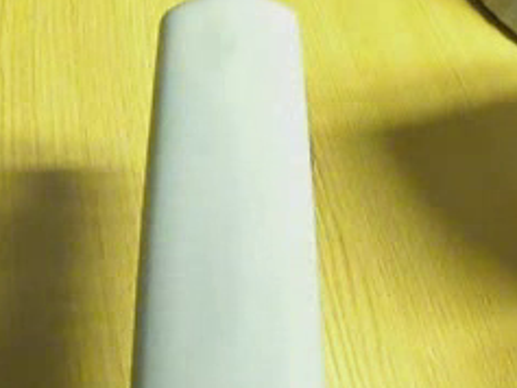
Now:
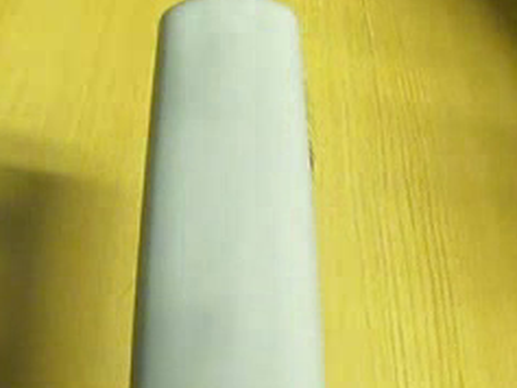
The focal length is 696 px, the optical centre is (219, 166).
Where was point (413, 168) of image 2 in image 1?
hidden
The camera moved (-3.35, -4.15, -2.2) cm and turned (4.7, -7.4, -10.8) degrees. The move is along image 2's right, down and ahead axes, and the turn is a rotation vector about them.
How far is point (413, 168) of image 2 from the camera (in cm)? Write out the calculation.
In image 1: hidden, so can't triangulate
Depth by eye ~ 38.1 cm
